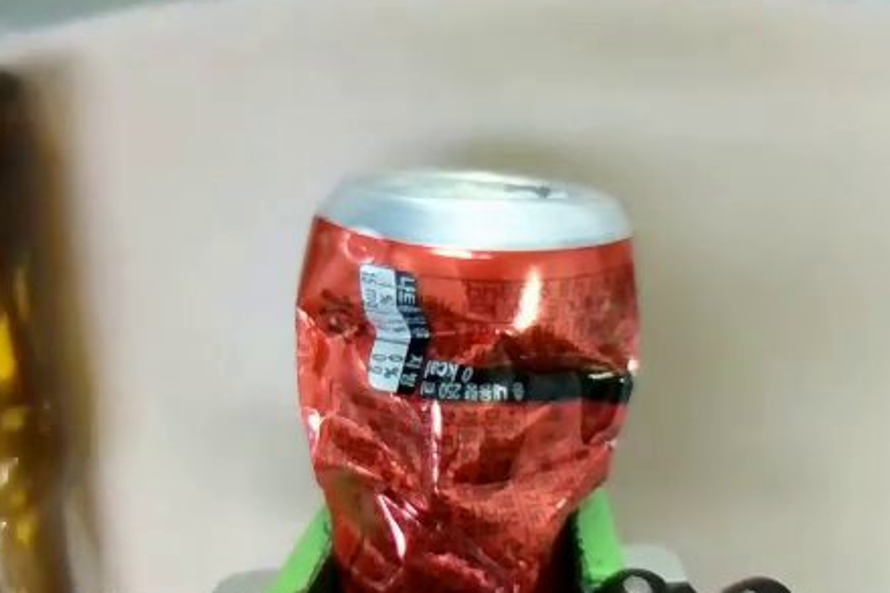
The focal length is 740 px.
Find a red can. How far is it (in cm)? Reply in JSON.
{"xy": [468, 308], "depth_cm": 11.0}
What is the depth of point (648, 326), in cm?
18.8
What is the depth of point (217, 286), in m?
0.195
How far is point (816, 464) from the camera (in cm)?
19.3
